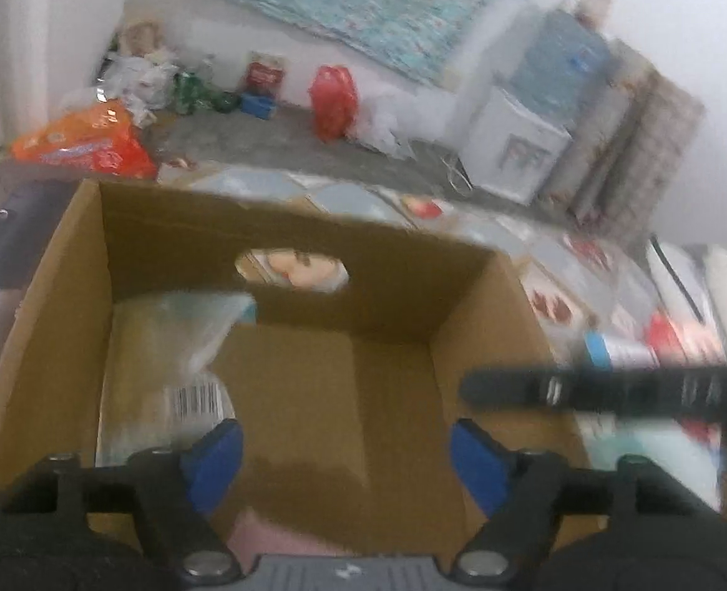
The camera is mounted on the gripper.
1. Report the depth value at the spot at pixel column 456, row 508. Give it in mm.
297 millimeters
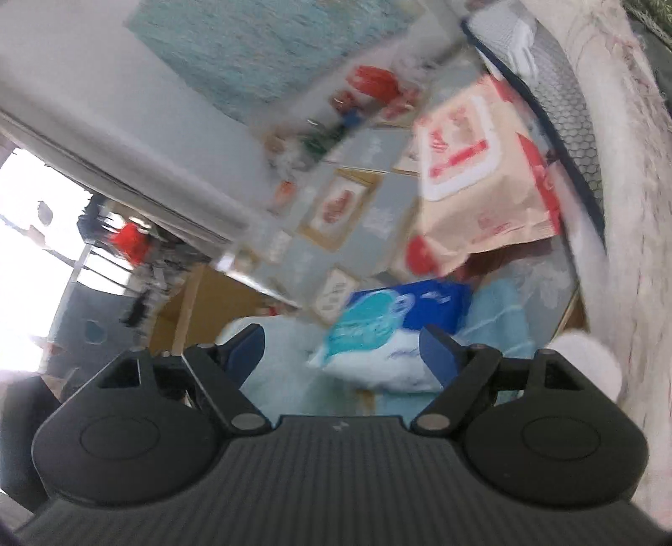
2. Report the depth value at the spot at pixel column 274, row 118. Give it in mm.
1827 millimeters
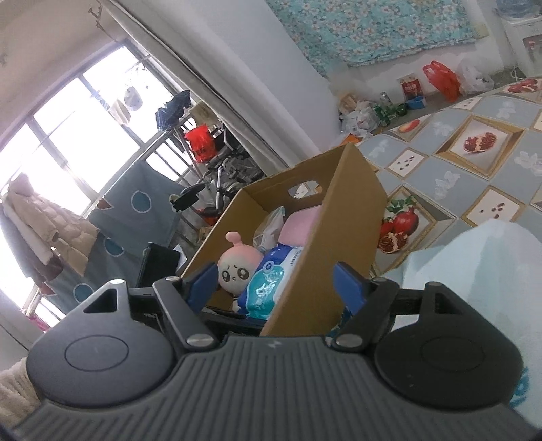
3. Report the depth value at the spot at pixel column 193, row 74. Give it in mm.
1496 millimeters
